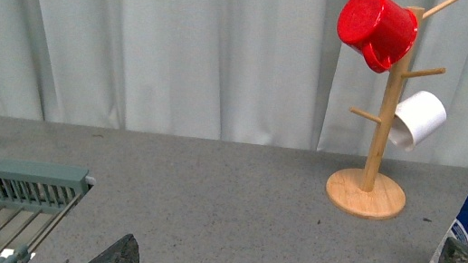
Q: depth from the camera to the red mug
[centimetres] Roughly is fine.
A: 40 cm
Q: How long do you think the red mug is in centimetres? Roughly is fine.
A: 9 cm
